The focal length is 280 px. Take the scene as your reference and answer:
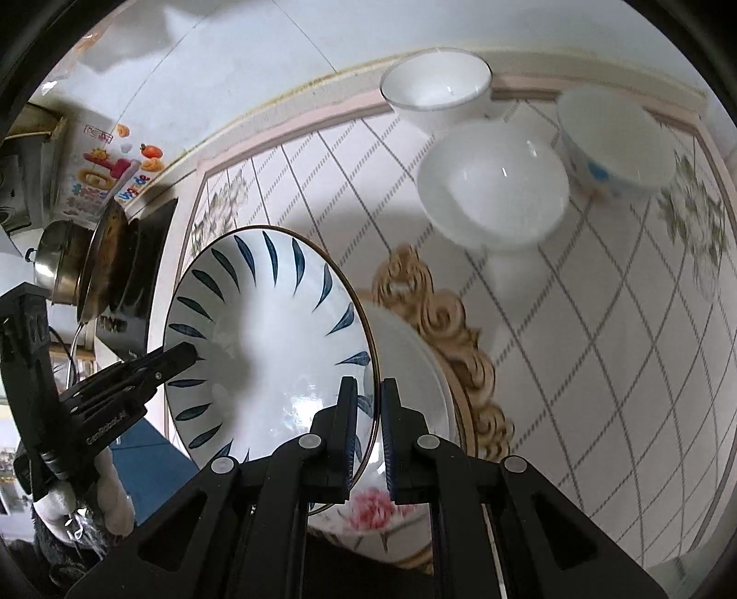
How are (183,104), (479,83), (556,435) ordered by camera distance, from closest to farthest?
(556,435)
(479,83)
(183,104)

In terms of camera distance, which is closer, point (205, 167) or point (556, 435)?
point (556, 435)

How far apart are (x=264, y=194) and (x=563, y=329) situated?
15.14 inches

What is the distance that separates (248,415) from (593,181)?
12.54 inches

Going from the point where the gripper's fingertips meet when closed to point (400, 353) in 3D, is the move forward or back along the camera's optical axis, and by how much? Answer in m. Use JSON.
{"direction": "forward", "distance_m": 0.068}

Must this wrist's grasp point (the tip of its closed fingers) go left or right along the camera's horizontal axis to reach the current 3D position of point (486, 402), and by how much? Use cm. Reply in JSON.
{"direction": "right", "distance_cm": 9.3}

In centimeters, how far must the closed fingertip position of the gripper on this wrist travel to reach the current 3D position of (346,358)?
3.0

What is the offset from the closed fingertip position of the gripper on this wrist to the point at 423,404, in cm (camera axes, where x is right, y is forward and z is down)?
(3.7, 5.7, 2.6)

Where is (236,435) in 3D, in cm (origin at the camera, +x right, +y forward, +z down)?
(-10.0, 18.7, 9.3)

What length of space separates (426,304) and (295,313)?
0.380ft

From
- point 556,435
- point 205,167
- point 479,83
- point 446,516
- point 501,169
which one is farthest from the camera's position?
point 205,167

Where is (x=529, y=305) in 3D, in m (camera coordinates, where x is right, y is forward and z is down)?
(0.128, 0.201, -0.006)

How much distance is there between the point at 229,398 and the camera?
0.193 metres

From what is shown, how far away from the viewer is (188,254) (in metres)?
0.425

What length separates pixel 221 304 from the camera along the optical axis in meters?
0.193

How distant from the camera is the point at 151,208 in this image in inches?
23.09

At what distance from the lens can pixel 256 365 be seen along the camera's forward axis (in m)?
0.186

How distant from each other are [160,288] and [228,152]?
0.301m

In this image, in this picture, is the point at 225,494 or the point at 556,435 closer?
the point at 225,494

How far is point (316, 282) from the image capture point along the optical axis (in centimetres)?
15.8

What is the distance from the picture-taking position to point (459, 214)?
0.221 m

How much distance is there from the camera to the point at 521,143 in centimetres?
17.2

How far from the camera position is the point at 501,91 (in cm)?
22.7

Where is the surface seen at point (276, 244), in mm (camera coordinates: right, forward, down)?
(-54, 160, -40)

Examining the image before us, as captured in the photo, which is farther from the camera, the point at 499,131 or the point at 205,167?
the point at 205,167

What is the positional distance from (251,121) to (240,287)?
35.9 centimetres

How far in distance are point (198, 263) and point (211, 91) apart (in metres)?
0.345
